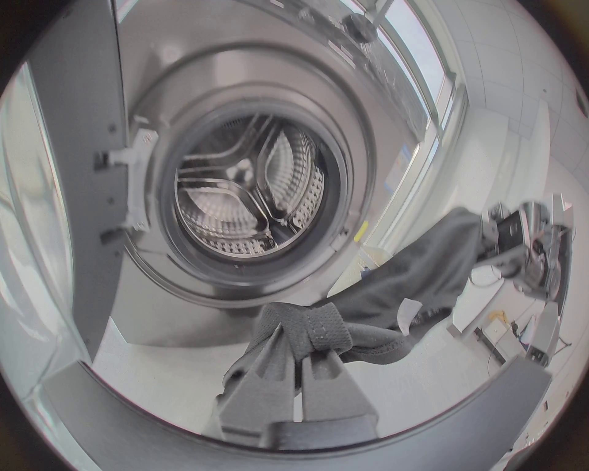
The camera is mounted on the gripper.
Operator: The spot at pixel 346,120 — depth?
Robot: around 0.22 metres
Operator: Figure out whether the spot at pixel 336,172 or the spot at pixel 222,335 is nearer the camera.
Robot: the spot at pixel 336,172
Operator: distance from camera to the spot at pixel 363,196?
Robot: around 0.33 metres
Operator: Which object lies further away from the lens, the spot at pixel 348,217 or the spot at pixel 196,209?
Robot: the spot at pixel 196,209
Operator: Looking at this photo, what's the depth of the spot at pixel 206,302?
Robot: around 0.29 metres
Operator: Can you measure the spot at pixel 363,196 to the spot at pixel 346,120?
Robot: around 0.17 metres
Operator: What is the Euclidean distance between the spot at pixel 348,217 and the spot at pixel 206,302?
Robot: around 0.36 metres
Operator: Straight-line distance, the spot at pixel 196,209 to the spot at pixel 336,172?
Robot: around 0.42 metres
